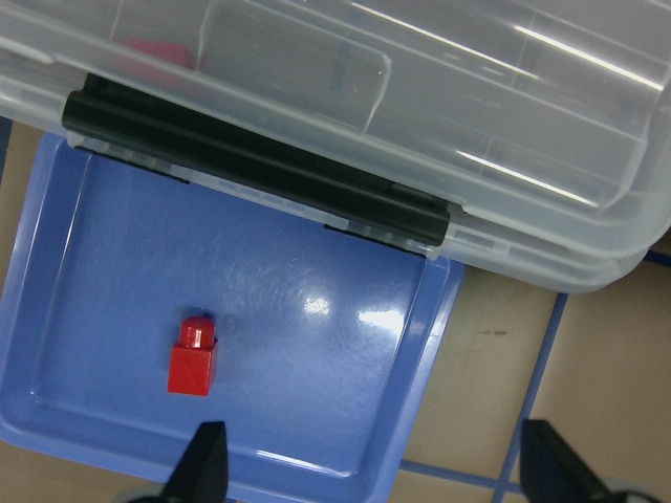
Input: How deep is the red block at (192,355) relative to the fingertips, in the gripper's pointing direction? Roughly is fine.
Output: Something like 21 centimetres.
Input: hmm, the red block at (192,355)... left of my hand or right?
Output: I'd say left.
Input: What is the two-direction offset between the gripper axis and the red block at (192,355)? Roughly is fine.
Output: Go 13 centimetres to the left and 5 centimetres down.
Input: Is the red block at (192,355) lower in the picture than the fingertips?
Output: No.
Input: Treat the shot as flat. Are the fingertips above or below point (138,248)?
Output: The fingertips appear below point (138,248) in the shot.
